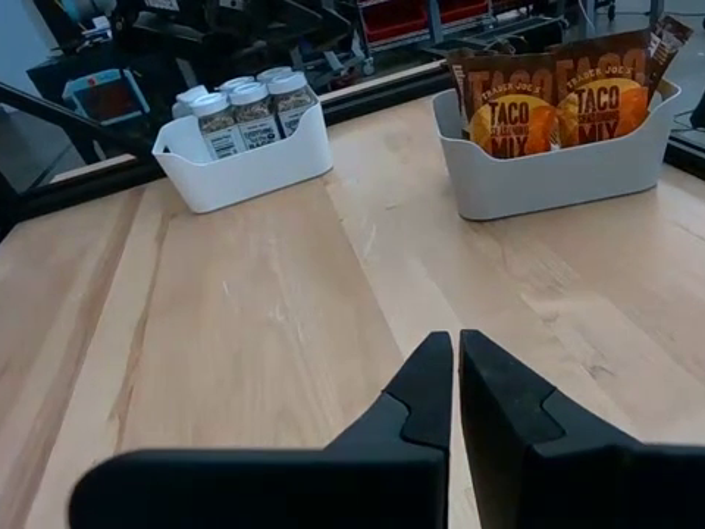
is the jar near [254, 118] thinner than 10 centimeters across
Yep.
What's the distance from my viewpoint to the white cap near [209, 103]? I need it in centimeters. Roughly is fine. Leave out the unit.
53
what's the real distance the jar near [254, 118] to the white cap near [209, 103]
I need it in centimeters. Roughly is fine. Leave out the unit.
5
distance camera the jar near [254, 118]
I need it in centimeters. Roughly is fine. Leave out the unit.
55
